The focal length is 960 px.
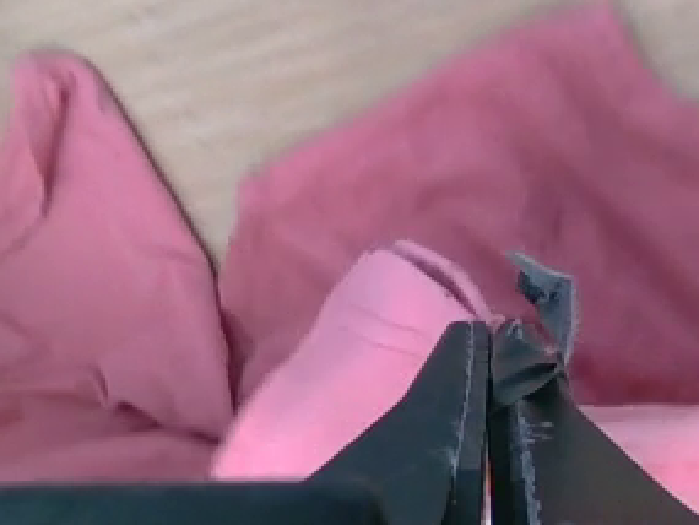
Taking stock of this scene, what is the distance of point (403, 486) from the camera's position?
83 mm

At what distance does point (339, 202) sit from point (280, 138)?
0.052 m

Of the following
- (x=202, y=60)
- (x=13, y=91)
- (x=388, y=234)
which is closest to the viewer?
(x=388, y=234)

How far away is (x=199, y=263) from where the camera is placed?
23.16 inches

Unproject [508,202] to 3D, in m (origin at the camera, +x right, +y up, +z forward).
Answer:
(0.082, 0.031, 0.491)

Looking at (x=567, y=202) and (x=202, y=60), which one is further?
(x=202, y=60)

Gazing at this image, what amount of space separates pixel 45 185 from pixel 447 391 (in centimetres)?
56.7

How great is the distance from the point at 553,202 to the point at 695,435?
0.147m

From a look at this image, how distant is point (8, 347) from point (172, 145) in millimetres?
180

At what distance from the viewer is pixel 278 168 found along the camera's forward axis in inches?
21.87

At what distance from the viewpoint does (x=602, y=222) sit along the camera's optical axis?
0.468m

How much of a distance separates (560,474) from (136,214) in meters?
0.544

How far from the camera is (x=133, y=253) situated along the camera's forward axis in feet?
2.011

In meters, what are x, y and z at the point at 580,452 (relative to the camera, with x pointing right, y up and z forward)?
(0.022, -0.018, 0.090)

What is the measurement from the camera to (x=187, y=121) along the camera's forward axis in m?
0.583

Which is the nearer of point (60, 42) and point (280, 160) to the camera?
point (280, 160)

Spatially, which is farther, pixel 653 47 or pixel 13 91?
pixel 13 91

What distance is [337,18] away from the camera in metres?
0.527

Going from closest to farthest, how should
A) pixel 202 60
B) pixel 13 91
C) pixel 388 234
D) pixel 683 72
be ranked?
pixel 683 72
pixel 388 234
pixel 202 60
pixel 13 91

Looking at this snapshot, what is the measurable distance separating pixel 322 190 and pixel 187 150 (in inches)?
3.68

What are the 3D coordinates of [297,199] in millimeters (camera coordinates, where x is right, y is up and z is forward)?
(-28, 35, 552)

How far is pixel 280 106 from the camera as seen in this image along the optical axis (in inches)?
21.69

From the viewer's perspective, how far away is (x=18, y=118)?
63.9 cm
